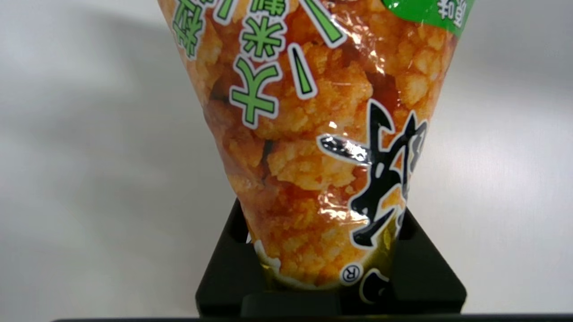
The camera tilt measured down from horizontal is 87°.
